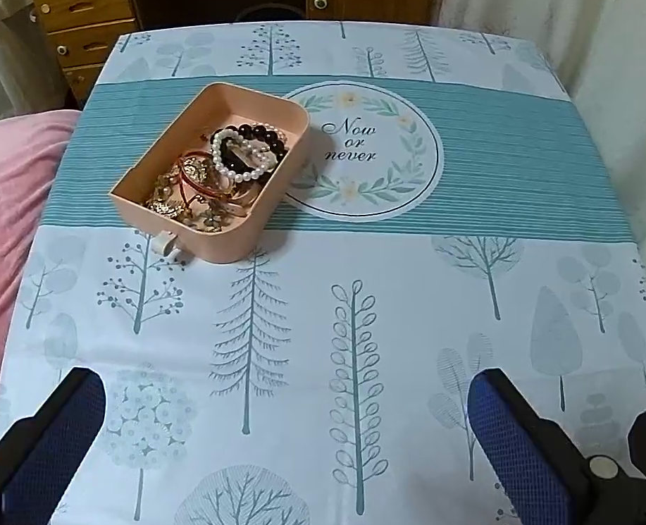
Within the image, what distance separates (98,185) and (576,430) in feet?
1.718

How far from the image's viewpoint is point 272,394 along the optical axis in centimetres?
32.2

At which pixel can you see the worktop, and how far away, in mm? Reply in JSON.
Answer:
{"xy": [495, 280], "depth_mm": 376}

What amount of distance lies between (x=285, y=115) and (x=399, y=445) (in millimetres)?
331

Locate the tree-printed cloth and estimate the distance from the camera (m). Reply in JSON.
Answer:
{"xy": [341, 336], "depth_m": 0.347}

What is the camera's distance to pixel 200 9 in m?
1.311

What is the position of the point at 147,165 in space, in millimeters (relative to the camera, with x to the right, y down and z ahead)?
(-166, -93, 381)

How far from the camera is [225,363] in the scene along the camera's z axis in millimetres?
332

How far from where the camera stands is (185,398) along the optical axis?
31.6 centimetres

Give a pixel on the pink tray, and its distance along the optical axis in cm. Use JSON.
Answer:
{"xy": [171, 166], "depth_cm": 41.2}

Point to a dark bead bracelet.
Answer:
(266, 134)

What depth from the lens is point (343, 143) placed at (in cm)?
44.6

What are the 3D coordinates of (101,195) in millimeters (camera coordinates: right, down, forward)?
(-229, -69, 405)

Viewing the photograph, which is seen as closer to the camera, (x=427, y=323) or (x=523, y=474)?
(x=523, y=474)

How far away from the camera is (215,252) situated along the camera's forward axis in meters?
0.358

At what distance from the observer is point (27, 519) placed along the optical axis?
0.059 meters

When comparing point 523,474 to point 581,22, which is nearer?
point 523,474

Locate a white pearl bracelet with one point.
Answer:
[238, 156]

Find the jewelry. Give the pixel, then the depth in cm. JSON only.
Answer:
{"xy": [207, 189], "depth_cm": 37.9}

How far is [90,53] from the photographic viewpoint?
111.2 cm

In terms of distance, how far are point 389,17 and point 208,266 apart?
3.281ft

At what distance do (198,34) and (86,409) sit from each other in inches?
23.40
